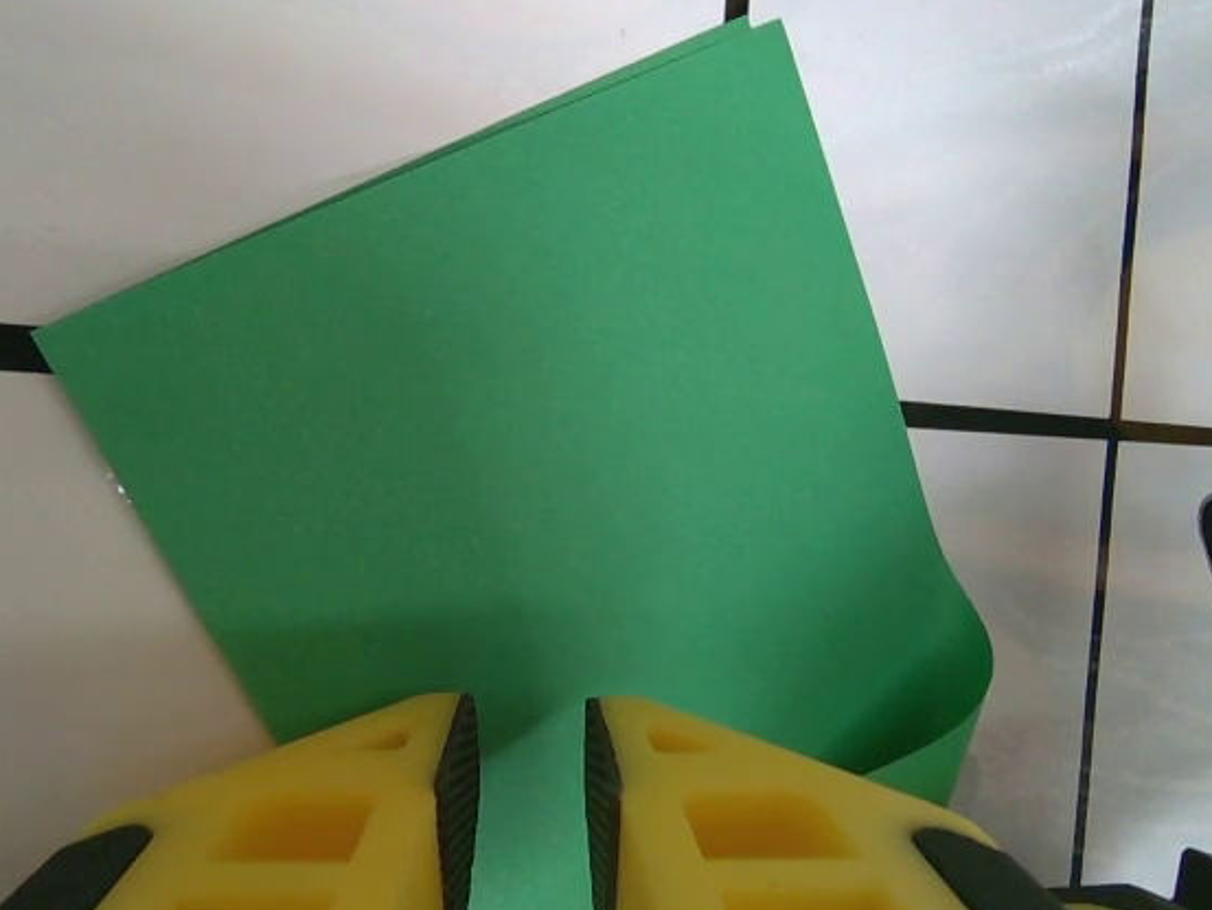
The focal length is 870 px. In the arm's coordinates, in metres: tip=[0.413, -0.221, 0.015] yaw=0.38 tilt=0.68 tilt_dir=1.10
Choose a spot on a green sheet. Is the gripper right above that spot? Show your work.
Green sheet: at (524, 426)
Where the gripper would land: (504, 718)
Offset right in the picture ≈ 0.002 m
Offset up in the picture ≈ 0.032 m
Picture right, in the arm's axes = (cos(yaw), sin(yaw)) = (cos(0.38), sin(0.38)) = (0.929, 0.371)
Picture up, in the arm's axes = (-sin(yaw), cos(yaw)) = (-0.371, 0.929)
Move = offset right · picture right + offset up · picture up = 0.002 · (0.929, 0.371) + 0.032 · (-0.371, 0.929) = (-0.010, 0.030) m
Target = tip + move = (0.413, -0.221) + (-0.010, 0.030) = (0.403, -0.191) m
Distance to move = √((-0.010)² + 0.030²) = 0.032 m
Lined up (within 0.02 m)? 0.032 ≥ 0.02, so no
